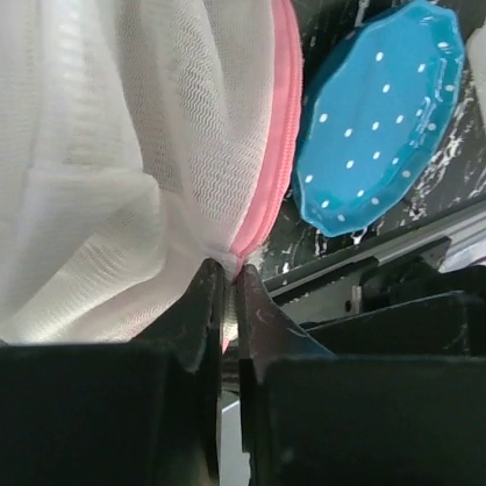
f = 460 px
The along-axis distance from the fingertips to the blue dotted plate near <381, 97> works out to 22.6 cm.
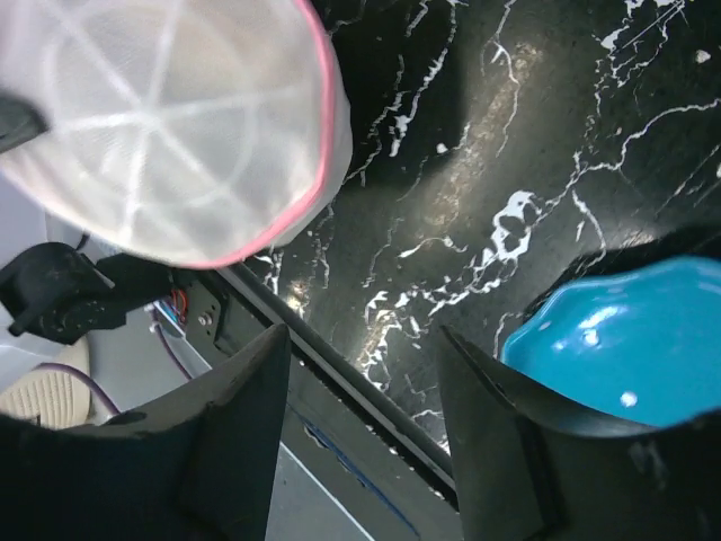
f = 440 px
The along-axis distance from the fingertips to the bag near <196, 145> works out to 8.8 cm.
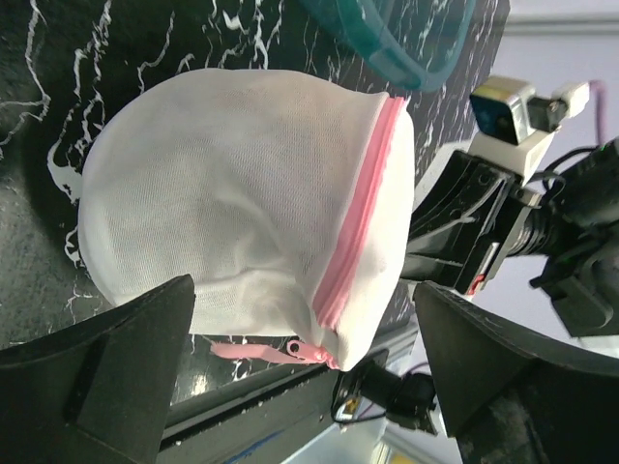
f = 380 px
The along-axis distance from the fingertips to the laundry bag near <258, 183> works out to 3.6 cm.
